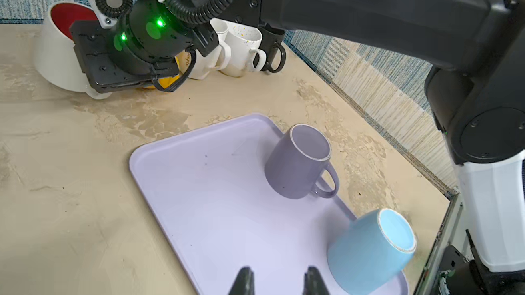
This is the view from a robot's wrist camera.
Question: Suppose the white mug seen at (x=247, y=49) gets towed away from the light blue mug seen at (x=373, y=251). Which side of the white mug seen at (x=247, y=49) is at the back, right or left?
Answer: right

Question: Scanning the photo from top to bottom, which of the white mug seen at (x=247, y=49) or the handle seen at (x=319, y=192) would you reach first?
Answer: the white mug

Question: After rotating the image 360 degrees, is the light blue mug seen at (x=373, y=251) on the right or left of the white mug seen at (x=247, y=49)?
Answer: right

